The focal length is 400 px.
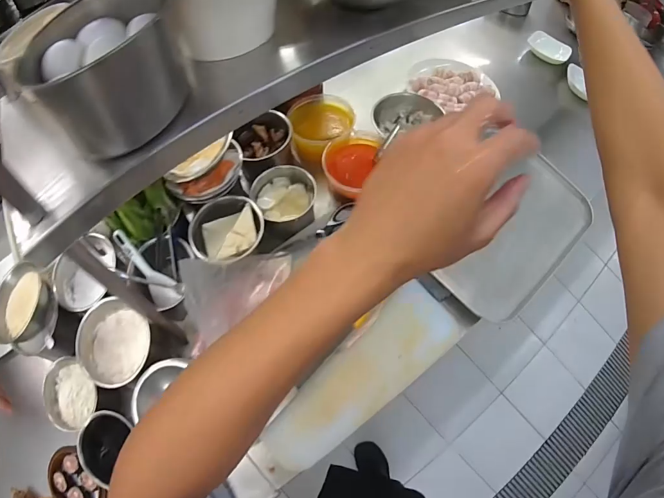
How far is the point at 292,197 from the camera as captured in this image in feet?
2.539

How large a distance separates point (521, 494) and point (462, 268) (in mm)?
1147

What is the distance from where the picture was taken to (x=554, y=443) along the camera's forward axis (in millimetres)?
1259

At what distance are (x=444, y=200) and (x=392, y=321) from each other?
0.498m

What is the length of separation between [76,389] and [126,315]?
0.172 m

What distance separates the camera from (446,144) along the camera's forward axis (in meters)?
0.219

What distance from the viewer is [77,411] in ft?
1.821

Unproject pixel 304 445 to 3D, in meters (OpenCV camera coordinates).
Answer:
(-0.050, 0.321, 0.592)

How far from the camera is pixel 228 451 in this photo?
0.781 ft

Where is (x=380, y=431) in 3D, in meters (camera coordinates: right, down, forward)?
(0.175, 0.690, 1.376)

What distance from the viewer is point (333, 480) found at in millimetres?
799

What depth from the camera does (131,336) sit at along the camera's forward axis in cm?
65.4

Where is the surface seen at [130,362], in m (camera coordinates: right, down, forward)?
(-0.369, 0.202, 0.630)

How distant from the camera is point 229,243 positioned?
66.9 cm

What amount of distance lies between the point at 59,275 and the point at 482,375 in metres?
1.473

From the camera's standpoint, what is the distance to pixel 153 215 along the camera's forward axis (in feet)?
2.076
